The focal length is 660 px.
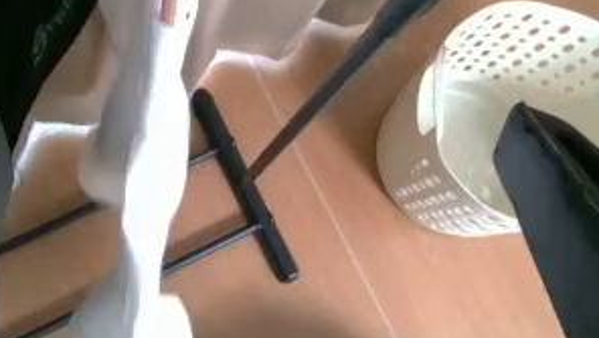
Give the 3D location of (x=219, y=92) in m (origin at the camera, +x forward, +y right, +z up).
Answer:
(1.296, -0.162, 0.155)

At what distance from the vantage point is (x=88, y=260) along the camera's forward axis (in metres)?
1.17

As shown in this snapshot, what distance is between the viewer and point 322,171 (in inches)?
52.38

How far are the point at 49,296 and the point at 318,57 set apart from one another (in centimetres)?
71.3

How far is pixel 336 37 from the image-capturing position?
4.549 ft

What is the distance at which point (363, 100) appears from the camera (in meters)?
1.39

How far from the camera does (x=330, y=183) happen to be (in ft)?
4.36

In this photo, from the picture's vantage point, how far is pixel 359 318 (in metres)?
1.27

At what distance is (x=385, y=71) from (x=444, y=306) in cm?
49.5

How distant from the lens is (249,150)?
129.4 cm

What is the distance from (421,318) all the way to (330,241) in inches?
9.06

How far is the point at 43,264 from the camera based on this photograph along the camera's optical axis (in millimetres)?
1153

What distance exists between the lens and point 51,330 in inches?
44.00

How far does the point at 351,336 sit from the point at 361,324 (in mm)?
31

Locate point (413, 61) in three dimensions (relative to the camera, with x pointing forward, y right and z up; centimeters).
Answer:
(144.3, 23.8, 23.2)

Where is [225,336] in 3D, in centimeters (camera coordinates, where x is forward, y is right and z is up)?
(119.3, -13.8, -30.6)

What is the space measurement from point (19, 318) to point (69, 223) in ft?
0.63

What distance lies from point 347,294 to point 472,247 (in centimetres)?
28.4
